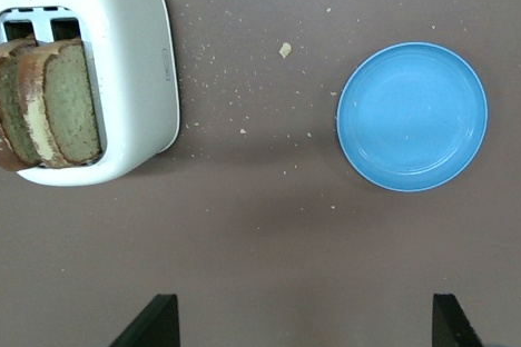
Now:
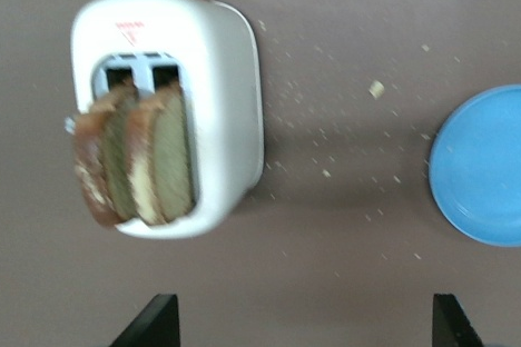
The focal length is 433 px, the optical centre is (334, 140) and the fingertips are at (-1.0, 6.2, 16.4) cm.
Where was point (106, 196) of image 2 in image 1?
[2, 135]
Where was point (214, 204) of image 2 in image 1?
[122, 151]
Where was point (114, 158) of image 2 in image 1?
[10, 101]
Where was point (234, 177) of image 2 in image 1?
[142, 127]
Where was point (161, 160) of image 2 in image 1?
[58, 103]
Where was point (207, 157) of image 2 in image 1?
[111, 106]
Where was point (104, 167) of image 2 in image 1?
out of view
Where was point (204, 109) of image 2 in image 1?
[105, 60]
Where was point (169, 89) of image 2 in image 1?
[69, 41]
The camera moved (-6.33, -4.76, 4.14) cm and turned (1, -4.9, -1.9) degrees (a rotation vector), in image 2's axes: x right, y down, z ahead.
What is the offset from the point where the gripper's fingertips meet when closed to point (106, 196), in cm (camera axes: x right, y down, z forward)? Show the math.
Match in image 1: (2, 135)
Lens distortion: small
Without the rotation = (2, 135) rotated by (-1, 4.9, 1.9) degrees = (58, 133)
Disparity in y = 133 - 196 = -63 px
Pixels from centre = 133 - 140 = -7 px
Depth = (focal length * move down - pixels from centre * move ahead) / disparity = (433 * (-4.76) - (-7) * 4.14) / (-63) = (-2061.08 - (-28.98)) / (-63) = -2032.1 / (-63) = 32.3 cm
Right of the camera = (x - centre x) * depth / focal length = (106 - 334) * 32.3 / 433 = -17.0 cm
Down from the camera = (y - centre y) * depth / focal length = (196 - 140) * 32.3 / 433 = 4.2 cm
Offset = (right, down, depth) - fingertips = (-17.0, 4.2, 32.3) - (-1.0, 6.2, 16.4) = (-16.0, -2.0, 15.9) cm
Is that point where the fingertips would close? no
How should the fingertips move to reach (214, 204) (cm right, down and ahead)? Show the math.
Match in image 1: (122, 151)
Lens distortion: small
Without the rotation = (122, 151) rotated by (-1, 4.9, 1.9) degrees = (166, 152)
Disparity in y = 152 - 204 = -52 px
Pixels from centre = 152 - 140 = 12 px
Depth = (focal length * move down - pixels from centre * move ahead) / disparity = (433 * (-4.76) - 12 * 4.14) / (-52) = (-2061.08 - 49.68) / (-52) = -2110.76 / (-52) = 40.6 cm
Right of the camera = (x - centre x) * depth / focal length = (214 - 334) * 40.6 / 433 = -11.3 cm
Down from the camera = (y - centre y) * depth / focal length = (204 - 140) * 40.6 / 433 = 6.0 cm
Offset = (right, down, depth) - fingertips = (-11.3, 6.0, 40.6) - (-1.0, 6.2, 16.4) = (-10.3, -0.2, 24.2) cm
Is that point where the fingertips would close? no
